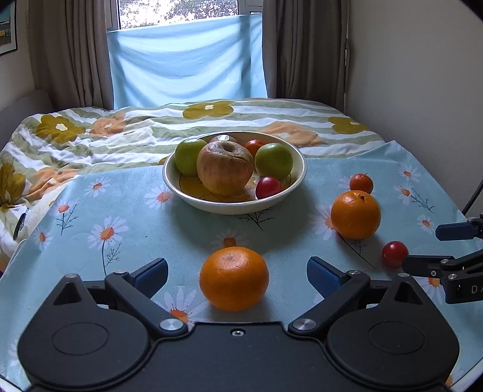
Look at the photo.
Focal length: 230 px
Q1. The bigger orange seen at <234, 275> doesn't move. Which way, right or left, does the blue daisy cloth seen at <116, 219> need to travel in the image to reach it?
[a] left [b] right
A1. [b] right

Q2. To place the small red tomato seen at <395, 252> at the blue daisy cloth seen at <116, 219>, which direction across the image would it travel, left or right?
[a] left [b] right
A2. [a] left

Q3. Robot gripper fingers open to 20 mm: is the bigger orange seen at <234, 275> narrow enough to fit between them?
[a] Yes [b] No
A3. [b] No

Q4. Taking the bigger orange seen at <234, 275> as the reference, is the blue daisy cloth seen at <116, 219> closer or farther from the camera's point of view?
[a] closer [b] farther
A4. [b] farther

